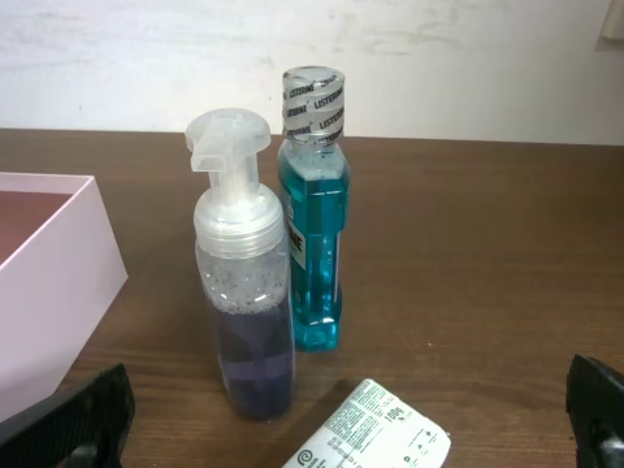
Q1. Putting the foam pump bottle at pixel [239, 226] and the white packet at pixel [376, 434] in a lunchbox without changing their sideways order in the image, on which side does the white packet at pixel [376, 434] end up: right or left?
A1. Right

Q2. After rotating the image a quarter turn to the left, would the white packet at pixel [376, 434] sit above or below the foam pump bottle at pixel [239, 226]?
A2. Above

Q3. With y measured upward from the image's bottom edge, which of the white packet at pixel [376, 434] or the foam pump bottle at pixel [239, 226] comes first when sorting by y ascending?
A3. The white packet

